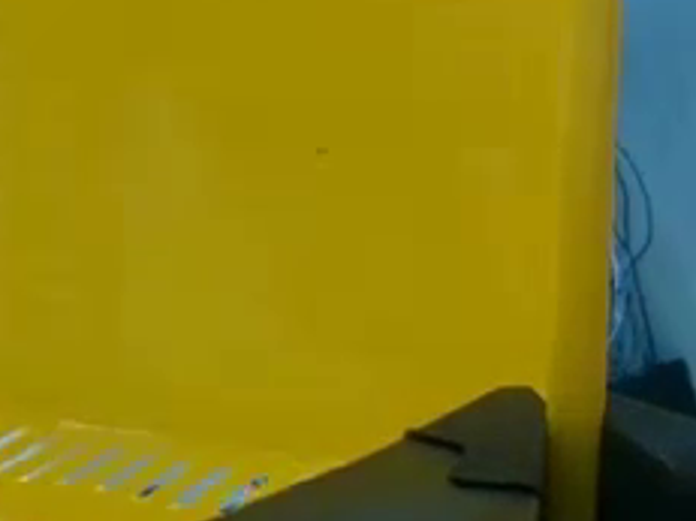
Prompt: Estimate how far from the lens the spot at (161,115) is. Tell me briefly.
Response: Roughly 186 mm.

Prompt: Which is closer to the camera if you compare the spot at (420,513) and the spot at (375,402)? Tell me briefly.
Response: The spot at (420,513) sits closer.

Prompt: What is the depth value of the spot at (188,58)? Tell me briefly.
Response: 183 mm from the camera.

